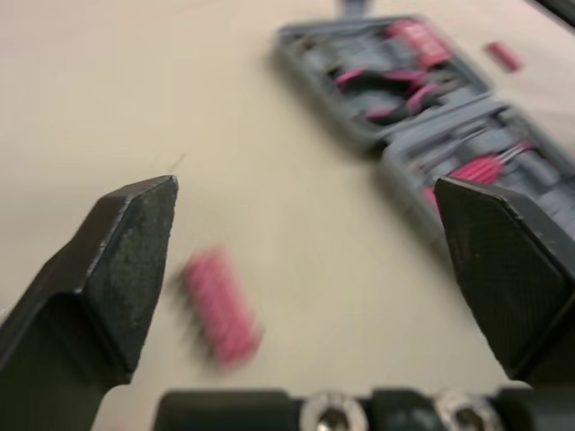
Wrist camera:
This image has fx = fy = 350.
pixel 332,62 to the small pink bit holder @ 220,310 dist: 0.223 metres.
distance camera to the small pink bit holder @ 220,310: 0.169 metres.
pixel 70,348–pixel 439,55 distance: 0.362 metres.
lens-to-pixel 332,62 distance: 0.292 metres.
